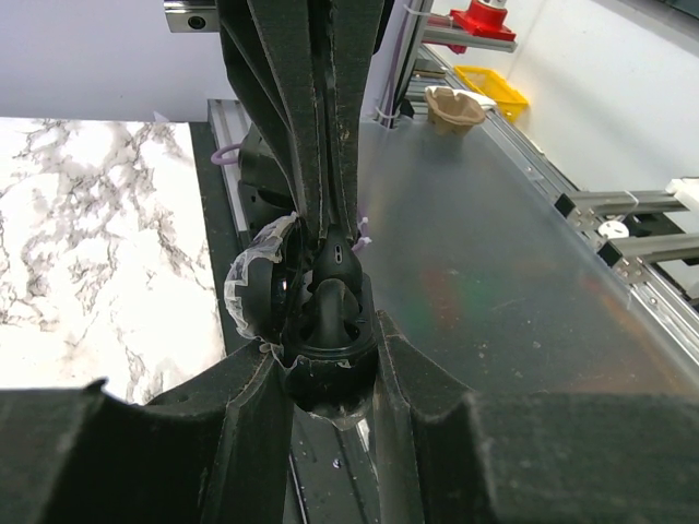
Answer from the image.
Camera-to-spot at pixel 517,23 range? Estimated at 96.3in.
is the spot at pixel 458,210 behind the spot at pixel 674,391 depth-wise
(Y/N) Y.
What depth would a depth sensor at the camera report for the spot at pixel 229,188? Roughly 21.5in.
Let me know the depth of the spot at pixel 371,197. Roughly 23.6in.
